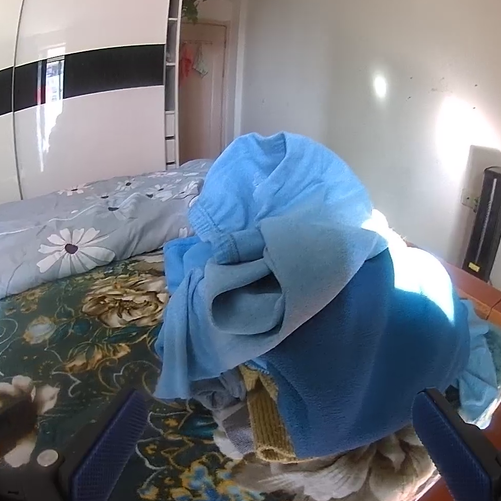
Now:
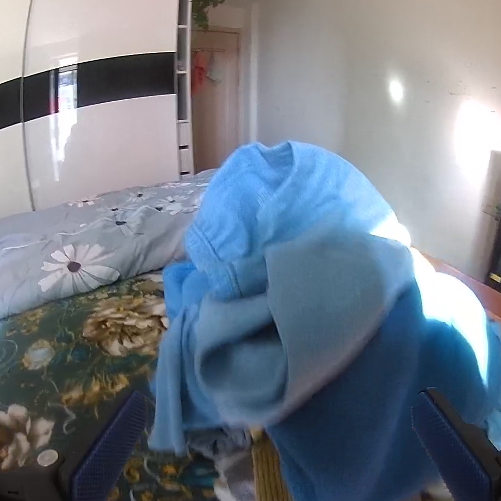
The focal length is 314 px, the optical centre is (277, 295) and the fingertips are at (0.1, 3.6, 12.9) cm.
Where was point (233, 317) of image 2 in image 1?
[236, 272]
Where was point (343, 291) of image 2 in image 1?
[327, 248]
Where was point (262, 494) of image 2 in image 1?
[259, 436]
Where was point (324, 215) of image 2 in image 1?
[310, 194]
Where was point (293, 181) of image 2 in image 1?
[284, 165]
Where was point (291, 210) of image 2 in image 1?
[282, 190]
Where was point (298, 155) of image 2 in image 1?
[290, 144]
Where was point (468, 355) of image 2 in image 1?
[436, 316]
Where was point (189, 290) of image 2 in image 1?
[191, 259]
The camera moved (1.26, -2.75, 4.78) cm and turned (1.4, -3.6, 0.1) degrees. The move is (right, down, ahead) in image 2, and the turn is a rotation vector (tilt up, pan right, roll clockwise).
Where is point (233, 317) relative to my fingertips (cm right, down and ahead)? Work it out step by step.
In image 1: (236, 272)
Lens distortion: small
Without the rotation = (236, 272) rotated by (-1.4, 3.6, -0.1) degrees = (256, 280)
Shift in y = 280 - 317 = -37 px
Pixels from centre = 280 - 295 = -15 px
Depth = (focal length * move down - pixels from centre * move ahead) / shift = (314 * (-2.75) - (-15) * 4.78) / (-37) = (-863.5 - (-71.7)) / (-37) = -791.8 / (-37) = 21.4 cm
Right of the camera = (x - centre x) * depth / focal length = (233 - 277) * 21.4 / 314 = -3.0 cm
Down from the camera = (y - centre y) * depth / focal length = (317 - 295) * 21.4 / 314 = 1.5 cm
From the fingertips = (right, down, depth) - fingertips = (-3.0, 1.5, 21.4) - (0.1, 3.6, 12.9) = (-3.1, -2.1, 8.5) cm
If I closed now, would that point be between the fingertips? no
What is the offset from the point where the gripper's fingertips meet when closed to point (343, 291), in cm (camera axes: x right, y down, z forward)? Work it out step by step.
In image 1: (327, 248)
Lens distortion: small
Without the rotation = (327, 248) rotated by (-1.4, 3.6, -0.1) degrees = (347, 255)
Shift in y = 255 - 291 = -36 px
Pixels from centre = 255 - 295 = -40 px
Depth = (focal length * move down - pixels from centre * move ahead) / shift = (314 * (-2.75) - (-40) * 4.78) / (-36) = (-863.5 - (-191.2)) / (-36) = -672.3 / (-36) = 18.7 cm
Right of the camera = (x - centre x) * depth / focal length = (343 - 277) * 18.7 / 314 = 3.9 cm
Down from the camera = (y - centre y) * depth / focal length = (291 - 295) * 18.7 / 314 = -0.2 cm
From the fingertips = (right, down, depth) - fingertips = (3.9, -0.2, 18.7) - (0.1, 3.6, 12.9) = (3.8, -3.8, 5.8) cm
If I closed now, would that point be between the fingertips? no
